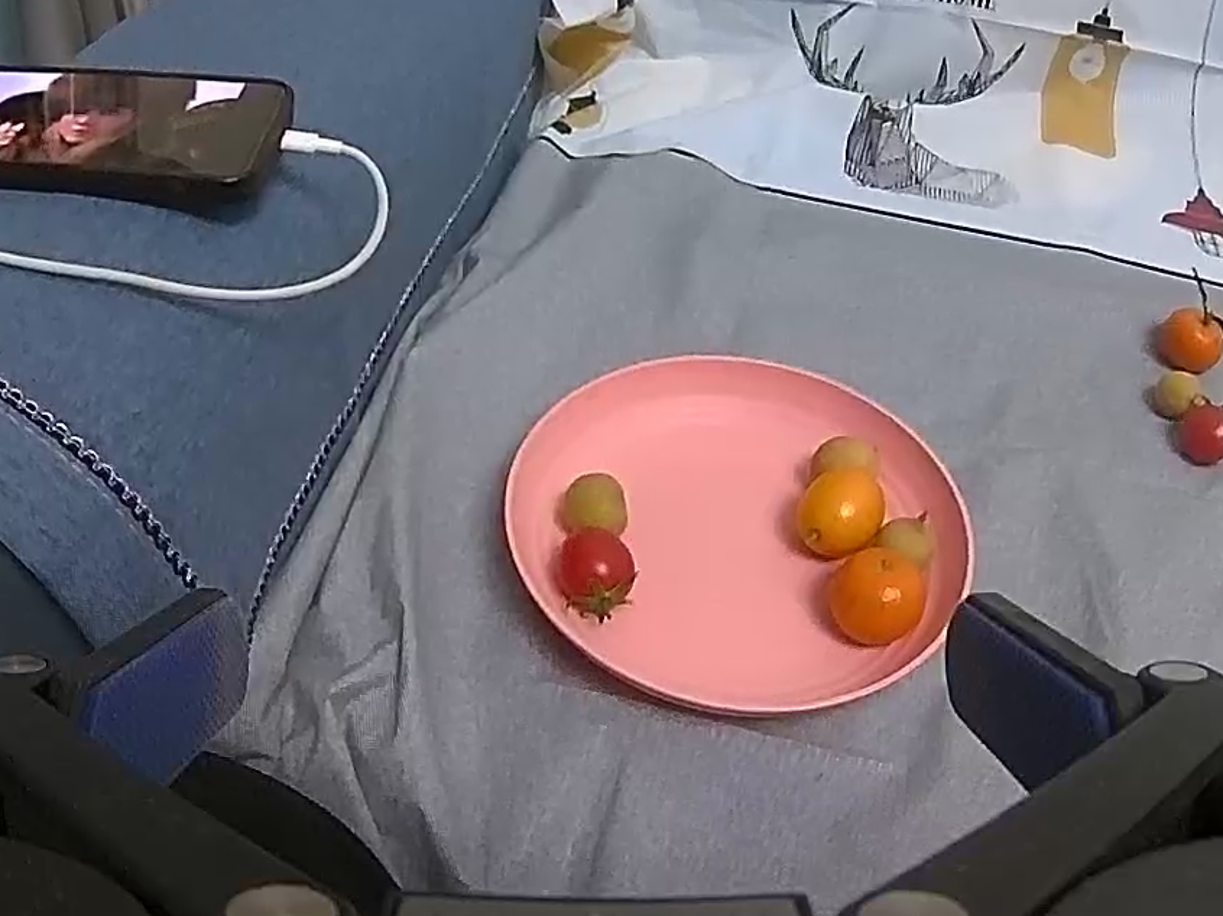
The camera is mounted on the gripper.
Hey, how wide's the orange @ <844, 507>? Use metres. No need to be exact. 0.04
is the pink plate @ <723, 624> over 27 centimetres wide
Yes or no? no
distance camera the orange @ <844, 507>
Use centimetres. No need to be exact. 44
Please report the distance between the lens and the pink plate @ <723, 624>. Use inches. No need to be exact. 17
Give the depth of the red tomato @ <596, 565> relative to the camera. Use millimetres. 414
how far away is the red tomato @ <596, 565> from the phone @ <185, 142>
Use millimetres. 225
